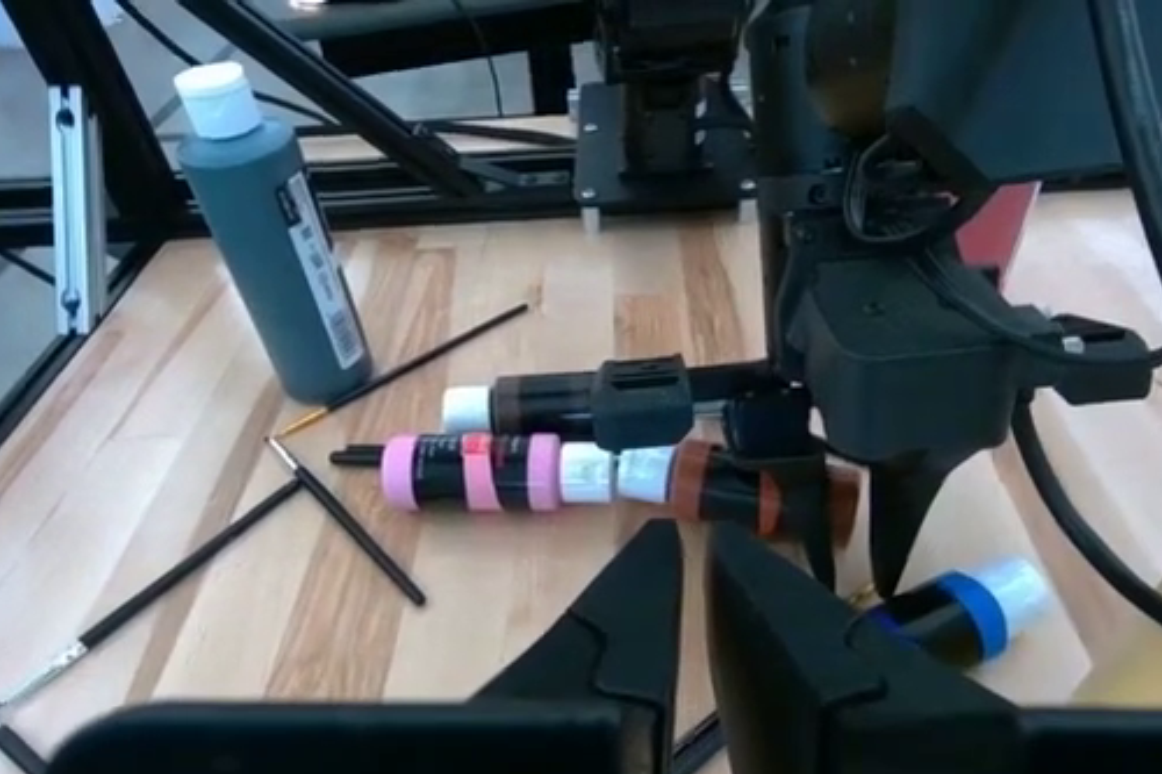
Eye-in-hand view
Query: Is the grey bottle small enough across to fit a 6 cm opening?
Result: Yes.
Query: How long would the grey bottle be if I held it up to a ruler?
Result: 15.9 cm.
